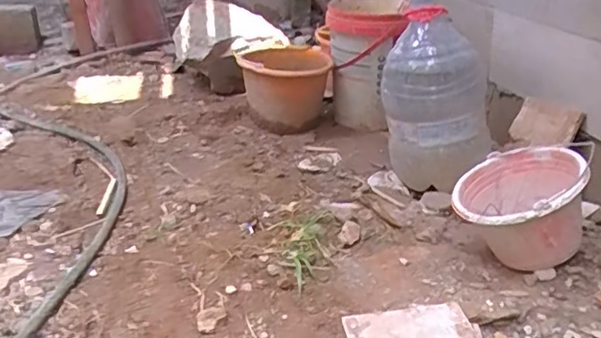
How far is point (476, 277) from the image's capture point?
1.075m

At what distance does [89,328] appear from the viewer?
1013mm

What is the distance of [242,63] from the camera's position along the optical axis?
5.538 ft

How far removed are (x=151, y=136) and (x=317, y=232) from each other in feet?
2.550

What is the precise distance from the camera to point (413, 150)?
52.79 inches

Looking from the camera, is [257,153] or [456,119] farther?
[257,153]

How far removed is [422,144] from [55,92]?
5.321ft

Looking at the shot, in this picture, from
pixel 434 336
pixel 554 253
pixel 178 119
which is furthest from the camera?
pixel 178 119

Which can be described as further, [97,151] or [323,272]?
[97,151]

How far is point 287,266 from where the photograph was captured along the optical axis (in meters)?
1.133

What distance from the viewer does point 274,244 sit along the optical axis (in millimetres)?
1204

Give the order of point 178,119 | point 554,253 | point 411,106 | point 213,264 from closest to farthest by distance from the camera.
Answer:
point 554,253 < point 213,264 < point 411,106 < point 178,119

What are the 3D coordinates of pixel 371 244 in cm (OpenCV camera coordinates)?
(15.4, 16.4, 121.3)

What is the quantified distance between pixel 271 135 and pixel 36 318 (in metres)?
0.904

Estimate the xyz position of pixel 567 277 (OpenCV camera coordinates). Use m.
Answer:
(0.507, 0.206, 1.065)

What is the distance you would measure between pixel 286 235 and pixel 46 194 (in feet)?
2.208

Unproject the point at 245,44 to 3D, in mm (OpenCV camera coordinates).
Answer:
(-197, -447, 2011)

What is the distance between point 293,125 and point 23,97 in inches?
47.33

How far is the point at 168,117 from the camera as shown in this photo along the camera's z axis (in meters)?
1.804

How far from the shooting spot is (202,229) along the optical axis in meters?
1.276

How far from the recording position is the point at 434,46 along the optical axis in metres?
1.300

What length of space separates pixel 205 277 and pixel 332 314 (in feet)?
0.919

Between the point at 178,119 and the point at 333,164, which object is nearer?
the point at 333,164
